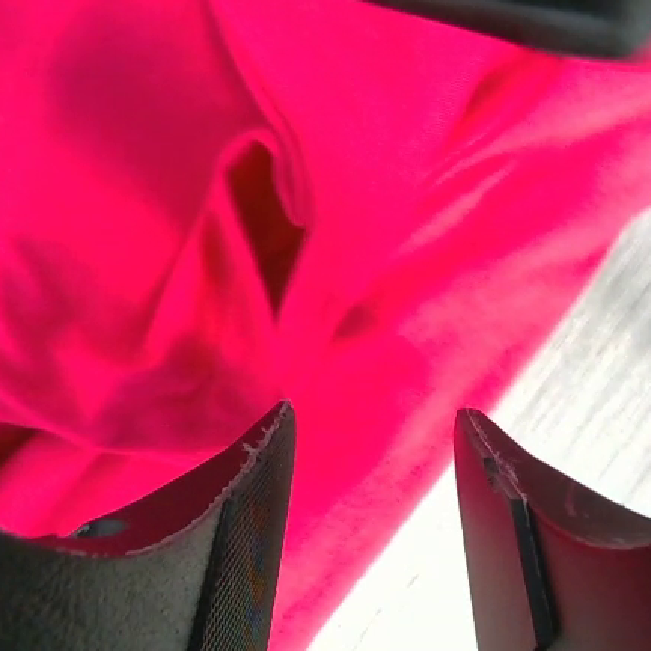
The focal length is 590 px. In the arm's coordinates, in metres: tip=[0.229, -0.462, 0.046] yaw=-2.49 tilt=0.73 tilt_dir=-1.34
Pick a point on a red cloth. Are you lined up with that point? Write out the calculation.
Red cloth: at (134, 145)
Where the gripper would land if it went straight down: (348, 385)
Gap right in the picture ≈ -0.052 m
Gap up in the picture ≈ 0.065 m
Picture right, in the arm's axes = (cos(yaw), sin(yaw)) = (cos(-2.49), sin(-2.49)) = (-0.795, -0.606)
Picture up, in the arm's axes = (-sin(yaw), cos(yaw)) = (0.606, -0.795)
Move = gap right × picture right + gap up × picture up = -0.052 × (-0.795, -0.606) + 0.065 × (0.606, -0.795) = (0.081, -0.020) m
Goal = tip + move = (0.229, -0.462) + (0.081, -0.020) = (0.310, -0.482) m
Length of the move = √(0.081² + (-0.020)²) = 0.083 m
Lined up (within 0.02 m)? 0.083 ≥ 0.02, so no
